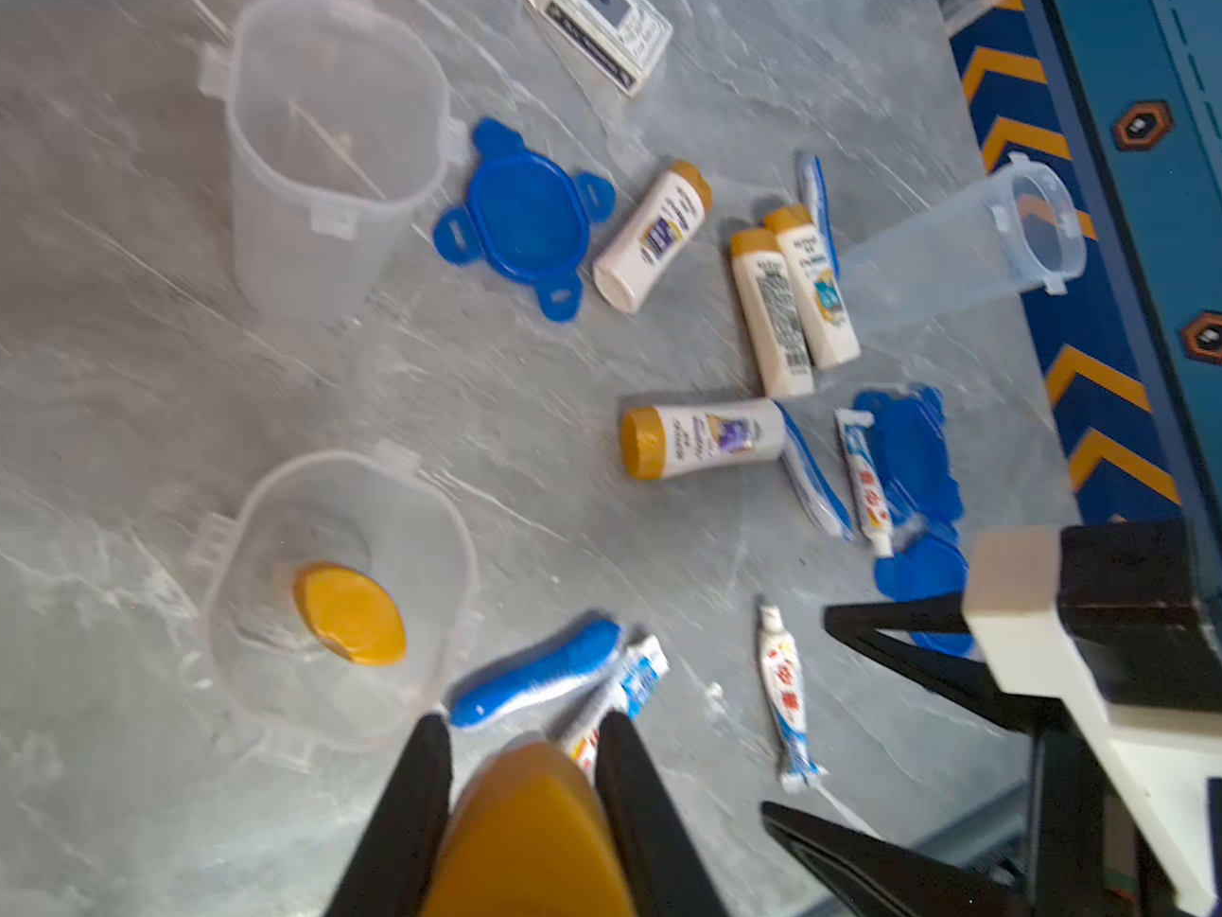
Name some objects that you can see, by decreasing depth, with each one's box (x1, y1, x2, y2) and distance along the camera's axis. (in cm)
- blue plastic lid: [853, 387, 964, 533]; 50.6 cm
- toothpaste tube: [835, 409, 894, 558]; 46.8 cm
- toothpaste tube: [759, 605, 826, 792]; 40.7 cm
- blue plastic lid: [433, 118, 616, 322]; 40.4 cm
- clear plastic container: [839, 153, 1087, 336]; 39.6 cm
- toothpaste tube: [560, 636, 669, 775]; 37.1 cm
- blue toothbrush: [448, 618, 623, 730]; 35.1 cm

